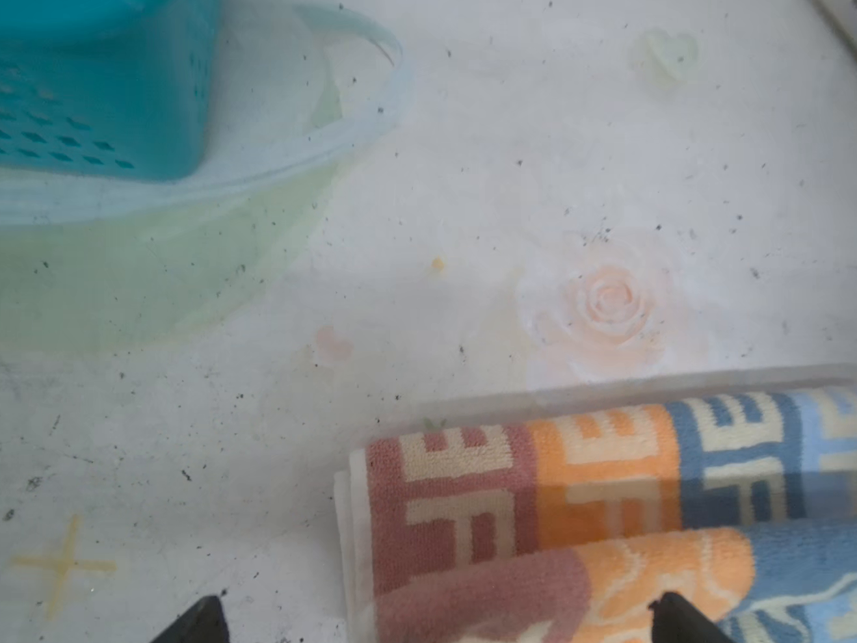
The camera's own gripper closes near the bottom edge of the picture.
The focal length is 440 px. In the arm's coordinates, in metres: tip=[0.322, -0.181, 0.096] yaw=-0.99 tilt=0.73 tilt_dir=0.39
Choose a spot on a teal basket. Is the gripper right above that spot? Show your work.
Teal basket: pixel (65, 85)
Where the gripper would land: (407, 572)
Error right in the picture: about -0.101 m
Error up in the picture: about 0.129 m
Picture right, in the arm's axes = (cos(yaw), sin(yaw)) = (cos(-0.99), sin(-0.99)) = (0.549, -0.836)
Picture up, in the arm's axes = (-sin(yaw), cos(yaw)) = (0.836, 0.549)
Move = error right * picture right + error up * picture up = -0.101 * (0.549, -0.836) + 0.129 * (0.836, 0.549) = (0.052, 0.155) m
Goal = tip + move = (0.322, -0.181) + (0.052, 0.155) = (0.374, -0.026) m
Distance to move = sqrt(0.052^2 + 0.155^2) = 0.163 m
Lined up (within 0.02 m)? 0.163 >= 0.02, so no
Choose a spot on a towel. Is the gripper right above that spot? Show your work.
Towel: pixel (517, 535)
Where the gripper would land: (407, 572)
Error right in the picture: about 0.044 m
Error up in the picture: about 0.012 m
Picture right, in the arm's axes = (cos(yaw), sin(yaw)) = (cos(-0.99), sin(-0.99)) = (0.549, -0.836)
Picture up, in the arm's axes = (-sin(yaw), cos(yaw)) = (0.836, 0.549)
Move = error right * picture right + error up * picture up = 0.044 * (0.549, -0.836) + 0.012 * (0.836, 0.549) = (0.034, -0.030) m
Goal = tip + move = (0.322, -0.181) + (0.034, -0.030) = (0.356, -0.211) m
Distance to move = sqrt(0.034^2 + (-0.030)^2) = 0.045 m
Lined up (within 0.02 m)? 0.045 >= 0.02, so no
